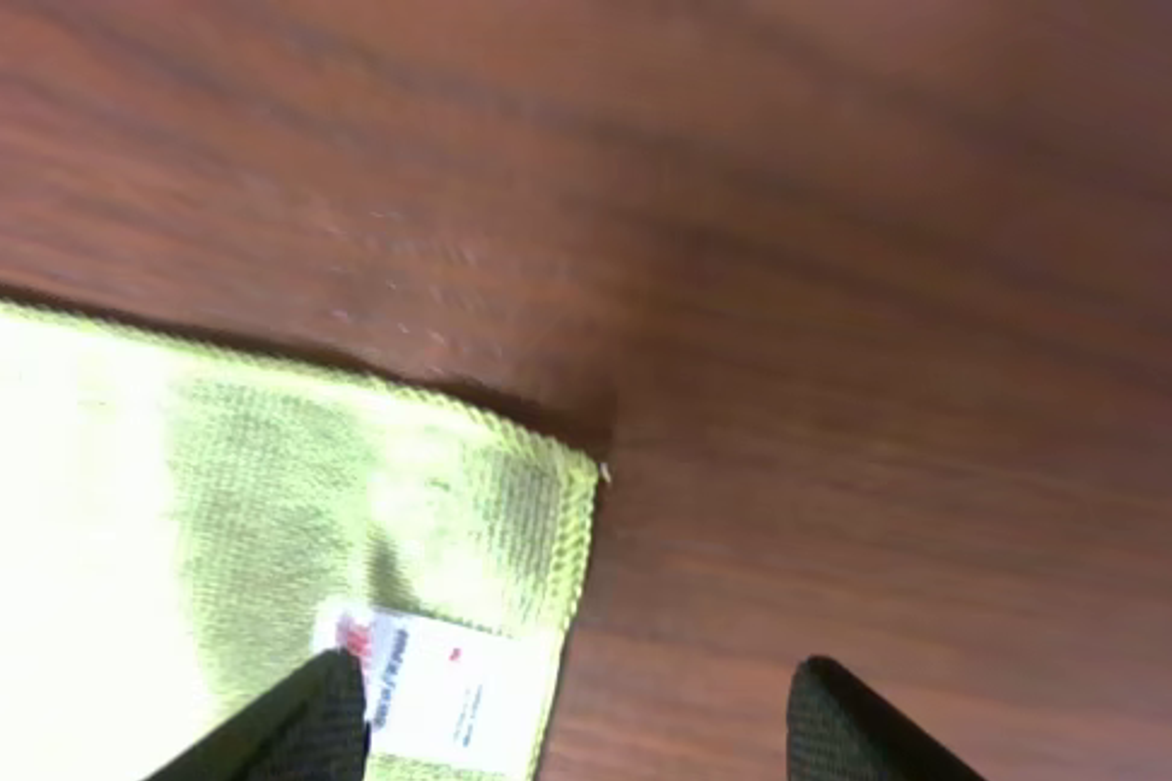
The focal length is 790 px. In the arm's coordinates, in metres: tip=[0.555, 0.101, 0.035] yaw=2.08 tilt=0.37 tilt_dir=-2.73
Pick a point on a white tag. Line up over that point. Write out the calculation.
White tag: at (442, 702)
Spot straight below the gripper: (563, 615)
Gap right in the picture ~ -0.021 m
Gap up in the picture ~ -0.016 m
Picture right, in the arm's axes = (cos(yaw), sin(yaw)) = (cos(2.08), sin(2.08)) = (-0.487, 0.873)
Picture up, in the arm's axes = (-sin(yaw), cos(yaw)) = (-0.873, -0.487)
Move = gap right * picture right + gap up * picture up = -0.021 * (-0.487, 0.873) + (-0.016) * (-0.873, -0.487) = (0.024, -0.011) m
Goal = tip + move = (0.555, 0.101) + (0.024, -0.011) = (0.579, 0.090) m
Length of the move = sqrt(0.024**2 + (-0.011)**2) = 0.026 m
Lined up before moving (within 0.02 m)? 0.026 >= 0.02, so no
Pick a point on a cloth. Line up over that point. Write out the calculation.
Cloth: at (104, 492)
Spot straight below the gripper: (563, 615)
Gap right in the picture ~ -0.078 m
Gap up in the picture ~ 0.022 m
Picture right, in the arm's axes = (cos(yaw), sin(yaw)) = (cos(2.08), sin(2.08)) = (-0.487, 0.873)
Picture up, in the arm's axes = (-sin(yaw), cos(yaw)) = (-0.873, -0.487)
Move = gap right * picture right + gap up * picture up = -0.078 * (-0.487, 0.873) + 0.022 * (-0.873, -0.487) = (0.019, -0.079) m
Goal = tip + move = (0.555, 0.101) + (0.019, -0.079) = (0.574, 0.022) m
Length of the move = sqrt(0.019**2 + (-0.079)**2) = 0.081 m
Lined up before moving (within 0.02 m)? 0.081 >= 0.02, so no
